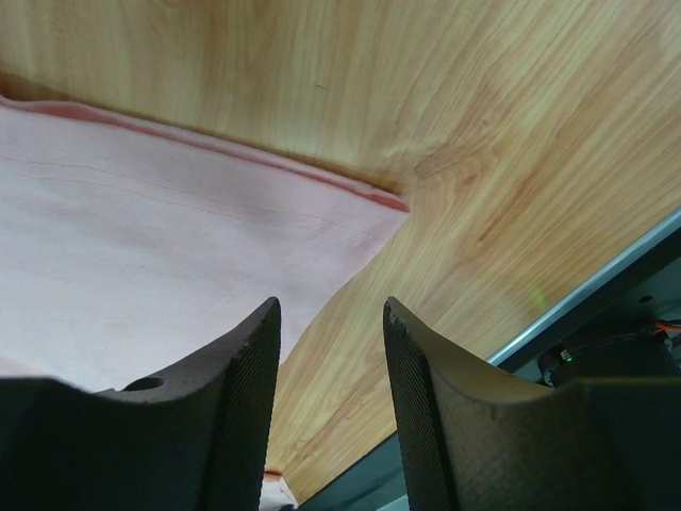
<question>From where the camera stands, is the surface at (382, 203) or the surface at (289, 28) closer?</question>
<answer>surface at (289, 28)</answer>
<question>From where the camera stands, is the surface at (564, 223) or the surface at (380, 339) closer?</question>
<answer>surface at (564, 223)</answer>
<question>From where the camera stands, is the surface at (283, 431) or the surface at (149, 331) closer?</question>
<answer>surface at (149, 331)</answer>
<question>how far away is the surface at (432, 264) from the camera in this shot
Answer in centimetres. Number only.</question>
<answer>18.8</answer>
